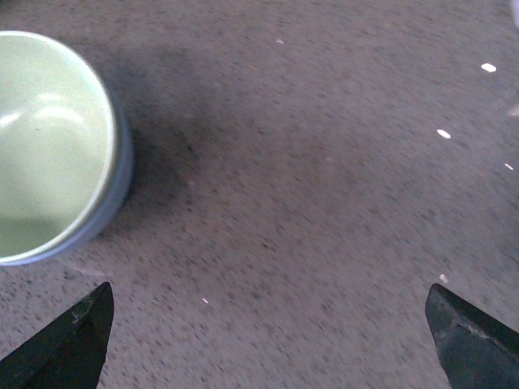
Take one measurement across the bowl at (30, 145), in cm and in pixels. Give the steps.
Physical span ~ 13.1 cm
Edge pixels: (28, 32), (28, 262)
Span in the image = 262 - 32 = 230 px
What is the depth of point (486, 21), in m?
0.265
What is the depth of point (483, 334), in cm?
7.9
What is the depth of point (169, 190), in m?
0.270
